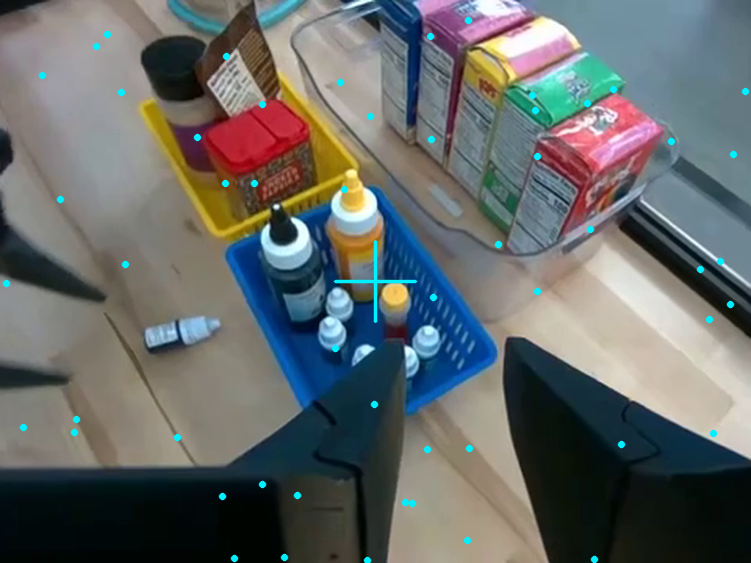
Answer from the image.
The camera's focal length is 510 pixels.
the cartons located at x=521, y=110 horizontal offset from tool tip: right: 5cm
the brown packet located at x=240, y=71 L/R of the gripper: left
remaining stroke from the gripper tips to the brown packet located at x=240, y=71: 29cm
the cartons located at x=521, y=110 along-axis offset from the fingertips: 24cm
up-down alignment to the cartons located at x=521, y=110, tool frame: up: 4cm
